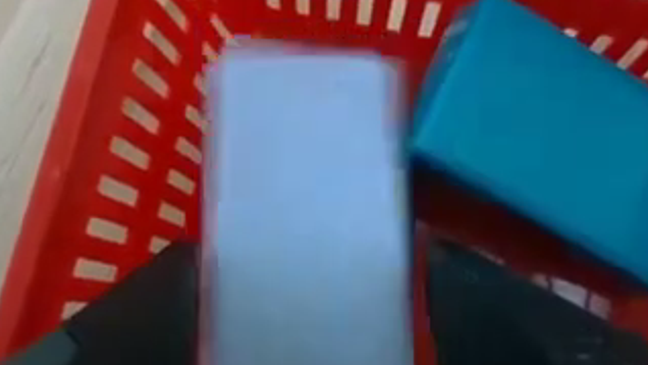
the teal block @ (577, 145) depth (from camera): 124 millimetres
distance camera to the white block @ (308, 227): 103 millimetres
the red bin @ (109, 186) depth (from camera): 109 millimetres
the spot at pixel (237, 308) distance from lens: 101 millimetres
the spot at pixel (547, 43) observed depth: 123 millimetres
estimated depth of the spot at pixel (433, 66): 130 millimetres
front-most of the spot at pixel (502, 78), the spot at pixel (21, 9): the spot at pixel (502, 78)
